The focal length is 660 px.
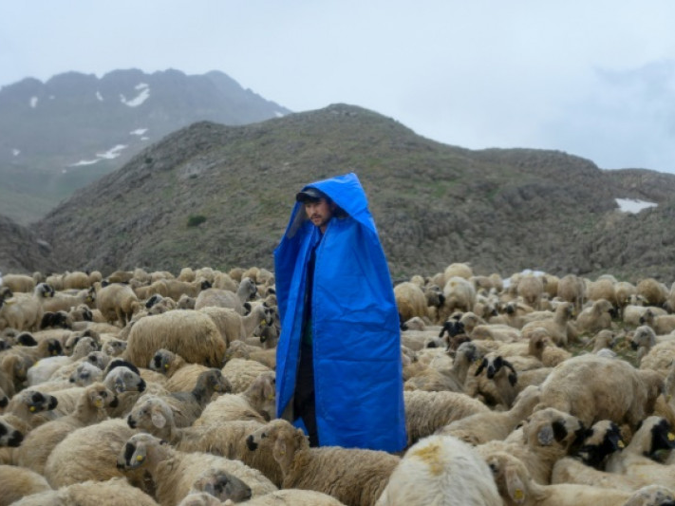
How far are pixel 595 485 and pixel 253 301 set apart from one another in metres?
13.2

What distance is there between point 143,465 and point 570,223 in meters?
46.4

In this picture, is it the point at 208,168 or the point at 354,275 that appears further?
the point at 208,168

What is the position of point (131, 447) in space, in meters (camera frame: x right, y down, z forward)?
(-1.89, 1.78, 6.01)

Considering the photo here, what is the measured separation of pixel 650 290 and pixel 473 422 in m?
15.8

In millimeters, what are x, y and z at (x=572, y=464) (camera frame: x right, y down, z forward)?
(2219, 1997, 6308)

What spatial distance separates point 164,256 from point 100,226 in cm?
1689

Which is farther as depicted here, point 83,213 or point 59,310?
point 83,213

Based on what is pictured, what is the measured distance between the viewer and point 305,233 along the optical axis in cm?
719

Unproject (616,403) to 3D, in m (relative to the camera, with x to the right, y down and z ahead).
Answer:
(3.19, 1.73, 7.66)

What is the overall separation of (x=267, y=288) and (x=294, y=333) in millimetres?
14645

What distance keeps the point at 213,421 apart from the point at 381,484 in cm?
251

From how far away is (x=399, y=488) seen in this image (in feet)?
12.9

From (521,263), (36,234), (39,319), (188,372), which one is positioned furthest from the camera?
(36,234)

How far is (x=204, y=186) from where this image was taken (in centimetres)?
5799

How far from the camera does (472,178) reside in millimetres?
55098

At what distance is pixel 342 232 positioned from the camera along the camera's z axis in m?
6.48

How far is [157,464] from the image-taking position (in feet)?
19.9

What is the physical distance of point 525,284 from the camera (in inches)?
861

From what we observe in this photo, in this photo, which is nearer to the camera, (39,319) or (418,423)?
(418,423)

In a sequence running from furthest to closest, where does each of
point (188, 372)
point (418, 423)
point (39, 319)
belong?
1. point (39, 319)
2. point (188, 372)
3. point (418, 423)

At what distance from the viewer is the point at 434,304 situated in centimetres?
1947

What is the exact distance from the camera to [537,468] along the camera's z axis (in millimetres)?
6252
